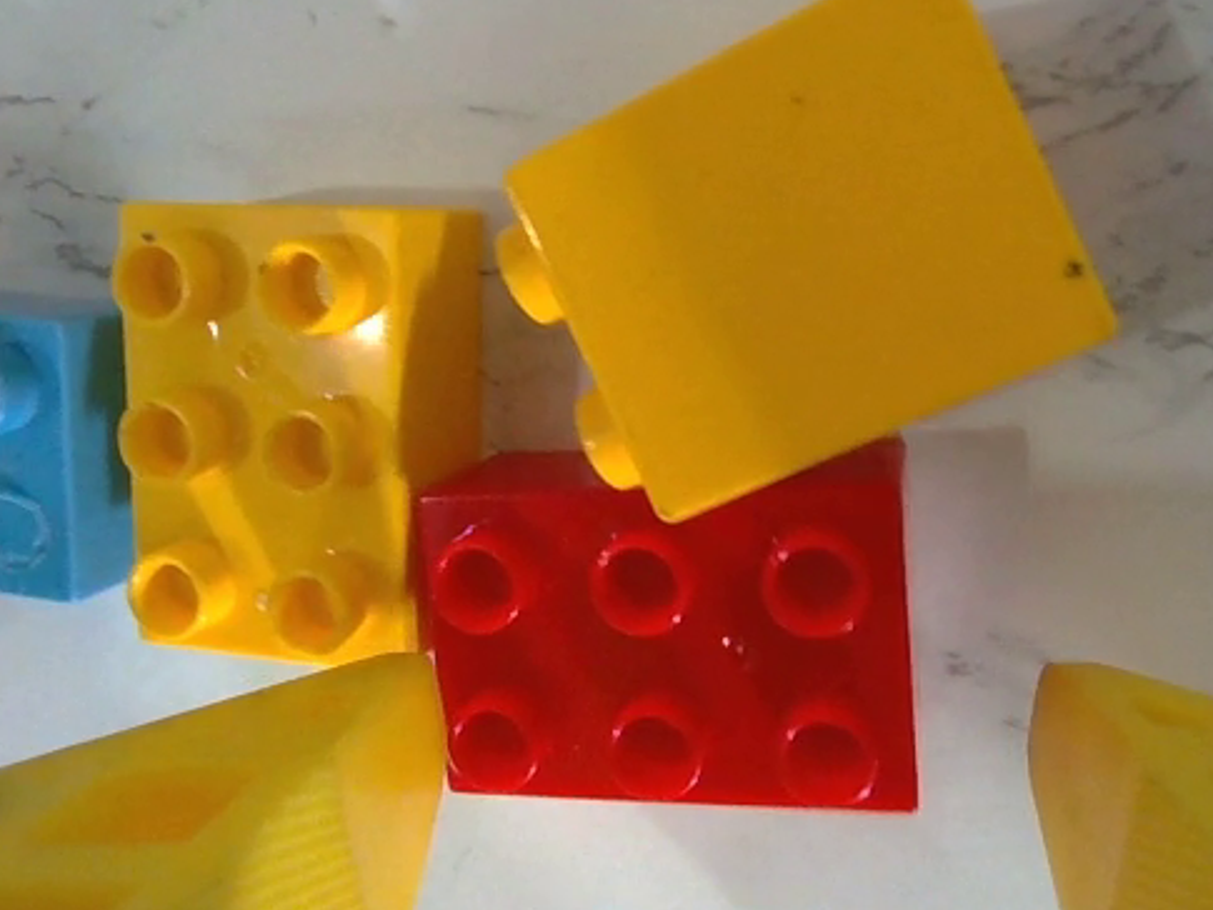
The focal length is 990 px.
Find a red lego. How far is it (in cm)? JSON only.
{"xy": [714, 661], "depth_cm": 9.2}
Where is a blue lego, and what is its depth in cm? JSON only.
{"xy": [28, 476], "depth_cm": 10.5}
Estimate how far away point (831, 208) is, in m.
0.074
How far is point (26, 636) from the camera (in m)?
0.133
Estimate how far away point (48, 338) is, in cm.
10.3
